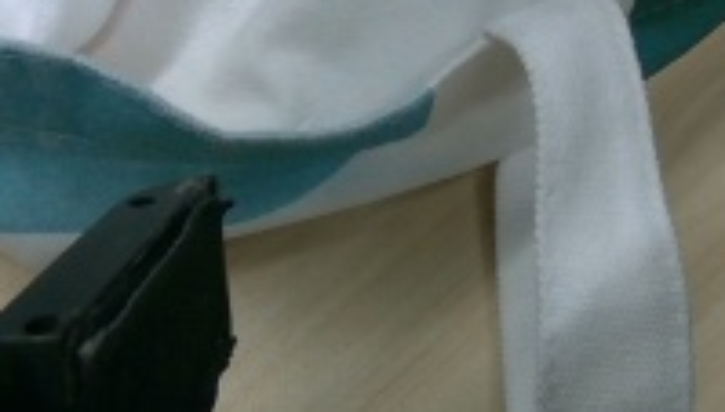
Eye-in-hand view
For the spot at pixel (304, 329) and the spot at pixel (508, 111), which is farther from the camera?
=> That would be the spot at pixel (304, 329).
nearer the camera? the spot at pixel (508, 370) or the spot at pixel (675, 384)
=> The spot at pixel (675, 384), it seems.
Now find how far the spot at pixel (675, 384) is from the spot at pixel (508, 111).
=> Straight line: 0.063 m.
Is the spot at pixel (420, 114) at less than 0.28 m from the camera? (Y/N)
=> Y
